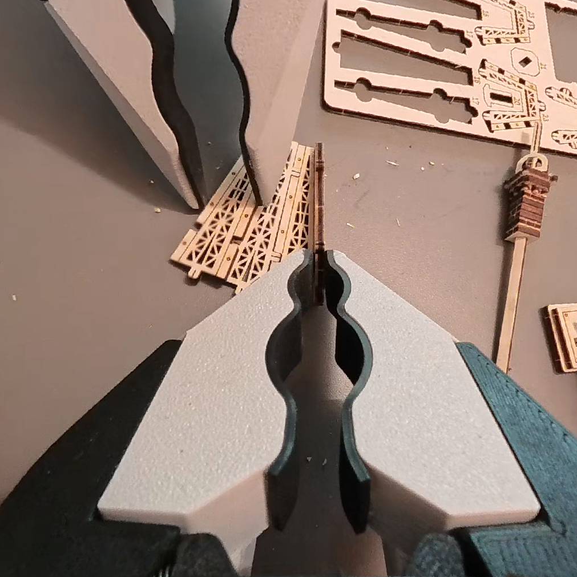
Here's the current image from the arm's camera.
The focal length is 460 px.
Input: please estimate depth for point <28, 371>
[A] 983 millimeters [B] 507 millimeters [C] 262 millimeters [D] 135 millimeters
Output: [D] 135 millimeters
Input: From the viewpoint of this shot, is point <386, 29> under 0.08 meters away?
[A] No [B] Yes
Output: [A] No
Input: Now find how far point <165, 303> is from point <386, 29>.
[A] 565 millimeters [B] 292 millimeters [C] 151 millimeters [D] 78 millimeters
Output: [C] 151 millimeters
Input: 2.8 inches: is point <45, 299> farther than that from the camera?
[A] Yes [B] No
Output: [A] Yes
